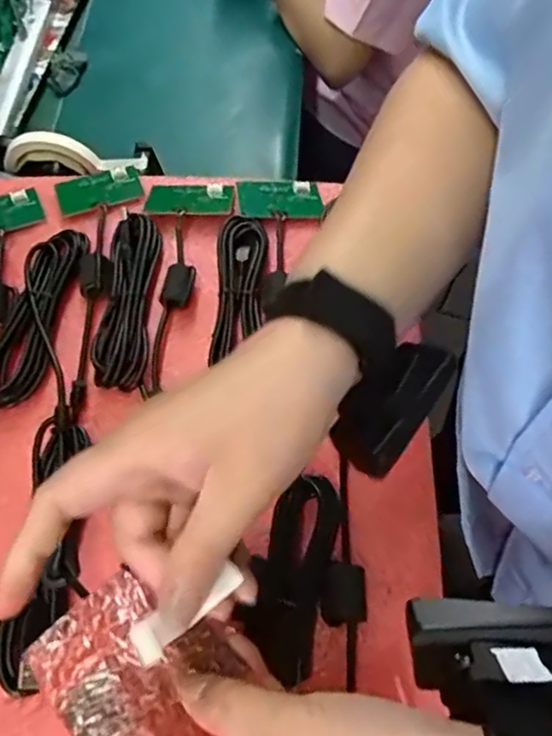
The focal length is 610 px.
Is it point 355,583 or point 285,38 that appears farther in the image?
point 285,38

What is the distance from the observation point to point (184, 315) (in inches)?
17.43

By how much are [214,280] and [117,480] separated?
0.255 metres

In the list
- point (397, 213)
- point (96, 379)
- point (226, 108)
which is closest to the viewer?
point (397, 213)

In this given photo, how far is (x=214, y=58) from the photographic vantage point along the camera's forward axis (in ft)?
2.627

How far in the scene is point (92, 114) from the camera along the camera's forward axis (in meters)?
0.745

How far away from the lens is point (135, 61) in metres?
0.802

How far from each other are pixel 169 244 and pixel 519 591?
1.188 feet

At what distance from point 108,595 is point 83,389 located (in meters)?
0.174

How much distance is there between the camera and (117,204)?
0.493 metres

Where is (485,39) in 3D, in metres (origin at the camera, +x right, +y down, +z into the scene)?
(0.100, -0.157, 0.291)

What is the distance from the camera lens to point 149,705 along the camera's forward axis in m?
0.251

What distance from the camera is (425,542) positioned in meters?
0.378

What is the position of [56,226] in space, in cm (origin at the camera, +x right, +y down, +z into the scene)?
(-17.6, -11.3, 48.3)

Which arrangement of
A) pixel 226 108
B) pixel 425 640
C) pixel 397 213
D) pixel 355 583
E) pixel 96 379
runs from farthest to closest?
pixel 226 108, pixel 96 379, pixel 355 583, pixel 397 213, pixel 425 640

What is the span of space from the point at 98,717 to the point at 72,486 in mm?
94

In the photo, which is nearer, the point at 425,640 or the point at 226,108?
the point at 425,640

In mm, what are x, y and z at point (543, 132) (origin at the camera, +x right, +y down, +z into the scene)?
(97, -86, 224)

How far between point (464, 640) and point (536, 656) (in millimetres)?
25

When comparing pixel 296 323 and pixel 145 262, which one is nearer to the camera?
pixel 296 323

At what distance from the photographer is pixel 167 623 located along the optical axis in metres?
0.231

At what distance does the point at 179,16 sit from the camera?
83.9 cm

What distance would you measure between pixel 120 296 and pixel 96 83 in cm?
47.9
